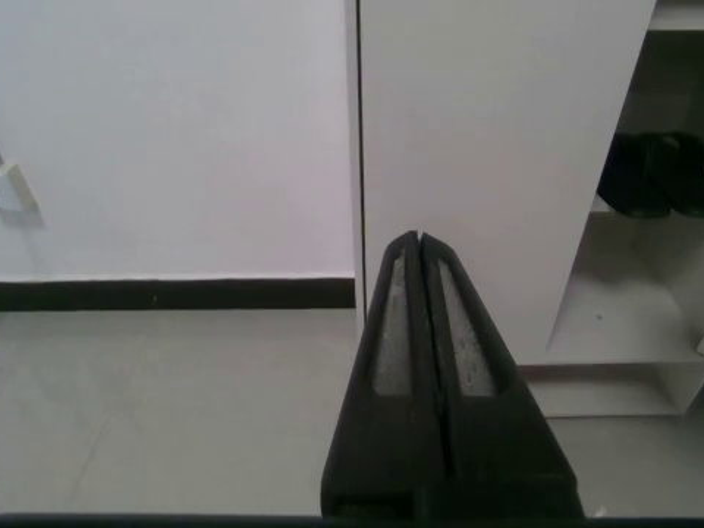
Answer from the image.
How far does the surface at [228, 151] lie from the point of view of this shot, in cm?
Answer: about 86.3 centimeters
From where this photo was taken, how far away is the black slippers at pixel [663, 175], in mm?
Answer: about 670 millimeters
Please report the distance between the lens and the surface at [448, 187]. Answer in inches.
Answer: about 21.5 inches
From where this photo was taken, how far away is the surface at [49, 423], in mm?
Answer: about 878 millimeters
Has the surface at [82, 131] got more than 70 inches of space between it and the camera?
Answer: no
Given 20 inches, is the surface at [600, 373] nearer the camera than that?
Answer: no
